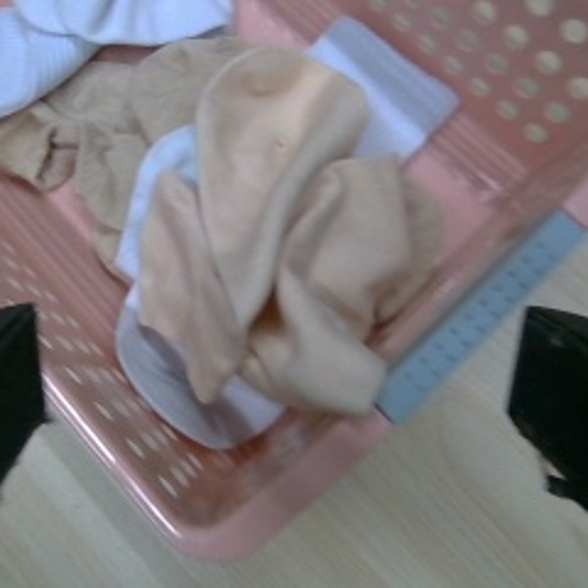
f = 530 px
the tan sock @ column 89, row 135 vs the grey label strip @ column 478, row 317, which is further away
1) the tan sock
2) the grey label strip

1)

Quick question, how long is the grey label strip @ column 478, row 317?
1) 7.8 cm
2) 16.0 cm

1)

Give the 3D distance separating the grey label strip @ column 478, row 317 and the tan sock @ column 89, row 135.
1) 27.3 cm
2) 17.6 cm
3) 42.3 cm
4) 11.4 cm

2)

